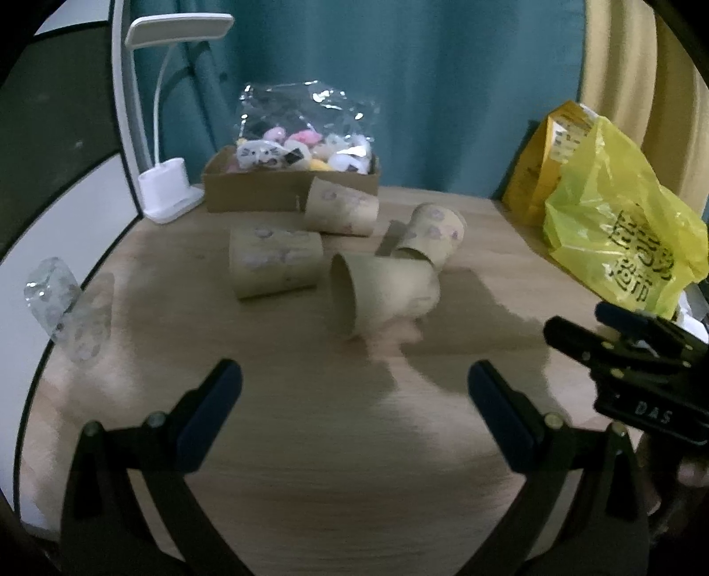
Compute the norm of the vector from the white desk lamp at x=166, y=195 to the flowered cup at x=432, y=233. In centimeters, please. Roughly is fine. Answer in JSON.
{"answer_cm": 41}
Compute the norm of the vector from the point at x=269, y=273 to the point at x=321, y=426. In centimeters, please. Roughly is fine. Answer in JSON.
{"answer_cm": 13}
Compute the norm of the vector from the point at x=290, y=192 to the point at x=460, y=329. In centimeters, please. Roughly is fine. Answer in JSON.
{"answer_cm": 28}
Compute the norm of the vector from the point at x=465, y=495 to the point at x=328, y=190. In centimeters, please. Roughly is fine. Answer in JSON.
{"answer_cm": 33}
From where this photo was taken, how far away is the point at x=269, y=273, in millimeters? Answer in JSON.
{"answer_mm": 228}
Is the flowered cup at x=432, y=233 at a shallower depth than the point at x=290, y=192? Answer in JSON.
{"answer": true}
